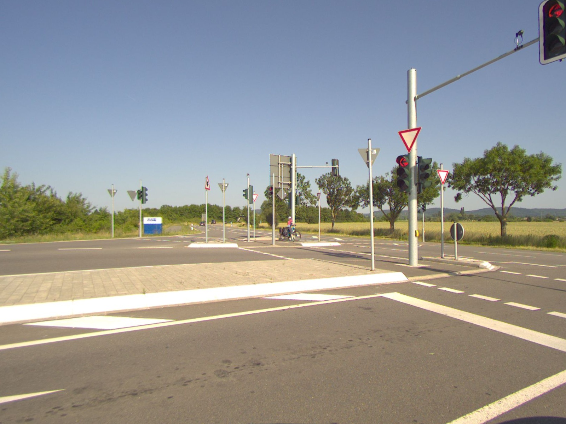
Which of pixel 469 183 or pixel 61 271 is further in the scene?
pixel 469 183

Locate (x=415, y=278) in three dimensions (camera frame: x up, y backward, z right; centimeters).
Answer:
(-151, -813, 311)

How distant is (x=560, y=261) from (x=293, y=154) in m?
16.9

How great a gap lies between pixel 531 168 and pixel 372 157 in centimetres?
2957

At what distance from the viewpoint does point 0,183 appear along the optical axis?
2778 cm

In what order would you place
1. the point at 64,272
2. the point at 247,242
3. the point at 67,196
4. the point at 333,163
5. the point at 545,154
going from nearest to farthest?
the point at 64,272 < the point at 247,242 < the point at 333,163 < the point at 545,154 < the point at 67,196

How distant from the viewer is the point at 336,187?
58088 millimetres

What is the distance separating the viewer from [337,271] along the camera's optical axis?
8.15m

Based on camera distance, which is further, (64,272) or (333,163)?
(333,163)

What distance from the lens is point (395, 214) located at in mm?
46988

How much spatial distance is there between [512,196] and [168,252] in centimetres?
3388

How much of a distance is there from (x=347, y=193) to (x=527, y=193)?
25648 mm

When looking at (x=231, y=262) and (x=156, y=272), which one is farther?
(x=231, y=262)

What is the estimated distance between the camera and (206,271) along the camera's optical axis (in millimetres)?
7738

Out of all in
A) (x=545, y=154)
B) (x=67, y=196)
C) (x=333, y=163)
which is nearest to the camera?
(x=333, y=163)

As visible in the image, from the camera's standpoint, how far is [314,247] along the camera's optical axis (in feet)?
56.5

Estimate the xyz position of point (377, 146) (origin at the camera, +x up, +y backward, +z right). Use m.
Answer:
(1.63, -8.97, 2.42)

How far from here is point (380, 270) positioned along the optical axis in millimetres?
8387

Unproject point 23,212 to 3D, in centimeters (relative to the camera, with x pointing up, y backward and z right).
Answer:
(-5, -2928, -2169)

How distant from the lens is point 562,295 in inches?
265

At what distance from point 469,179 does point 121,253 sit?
3671 cm

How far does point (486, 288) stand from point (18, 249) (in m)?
14.1

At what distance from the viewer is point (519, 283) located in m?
7.87
